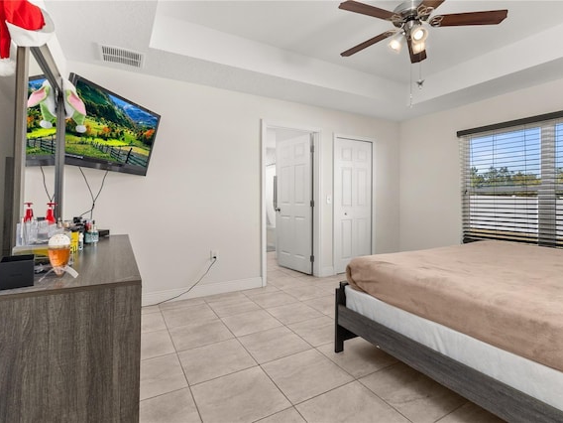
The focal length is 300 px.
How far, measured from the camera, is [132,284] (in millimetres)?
1054

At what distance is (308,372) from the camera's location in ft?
6.34

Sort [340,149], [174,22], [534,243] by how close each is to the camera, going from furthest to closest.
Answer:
[340,149] > [534,243] > [174,22]

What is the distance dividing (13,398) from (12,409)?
0.03 meters

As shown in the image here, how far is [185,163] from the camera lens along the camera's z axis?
340cm

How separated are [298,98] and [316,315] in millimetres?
2689

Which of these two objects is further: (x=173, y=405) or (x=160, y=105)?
(x=160, y=105)

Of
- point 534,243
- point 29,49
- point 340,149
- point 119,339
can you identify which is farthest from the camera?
point 340,149

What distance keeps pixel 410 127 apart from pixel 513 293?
4056 millimetres

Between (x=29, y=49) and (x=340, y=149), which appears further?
(x=340, y=149)

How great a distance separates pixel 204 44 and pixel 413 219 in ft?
12.8

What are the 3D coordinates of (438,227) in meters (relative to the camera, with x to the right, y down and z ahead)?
(2.38, 0.25, 4.42)

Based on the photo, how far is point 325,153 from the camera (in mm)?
4366

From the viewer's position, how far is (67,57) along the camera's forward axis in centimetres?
281

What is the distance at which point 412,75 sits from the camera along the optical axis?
12.7ft

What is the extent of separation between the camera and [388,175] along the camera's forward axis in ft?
16.4

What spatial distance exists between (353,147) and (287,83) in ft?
5.53

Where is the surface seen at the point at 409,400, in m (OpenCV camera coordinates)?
(0.72, 1.06, 1.64)

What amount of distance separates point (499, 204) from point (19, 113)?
456 cm

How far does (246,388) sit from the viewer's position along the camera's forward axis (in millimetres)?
1792

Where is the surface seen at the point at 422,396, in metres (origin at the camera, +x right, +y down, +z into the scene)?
(0.81, 1.05, 1.67)

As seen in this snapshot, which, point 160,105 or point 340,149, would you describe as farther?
point 340,149

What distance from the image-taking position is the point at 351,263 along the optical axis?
2196 millimetres
